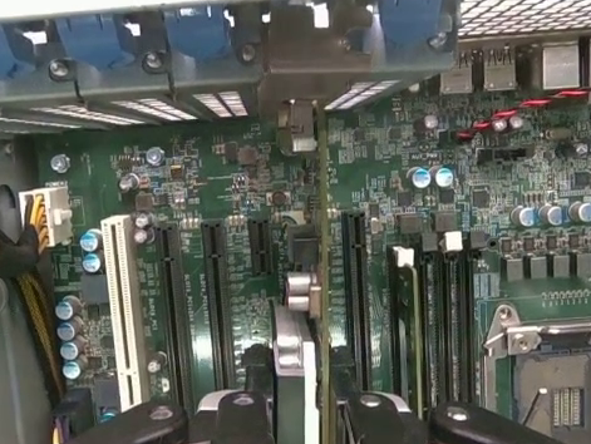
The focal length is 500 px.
> From this vantage point, how far off is the spot at pixel (80, 232)? Measure in mm. Roughly is fine.
214 mm
> What distance is the spot at pixel (89, 21) from the camera at? Measure in mm. Roughly is fine.
88 mm
> What depth does the camera see the blue slot latches near (198, 29) at? Measure in mm. Roughly is fine.
91 mm
> Estimate depth: the green motherboard near (247, 208). Measure in mm. Roughly is fine.
218 mm
> Which is more close to camera, the spot at pixel (493, 207) or the spot at pixel (216, 26)?
The spot at pixel (216, 26)
> is the spot at pixel (65, 212) further away than 500 mm from cam
Reply YES or NO.
NO
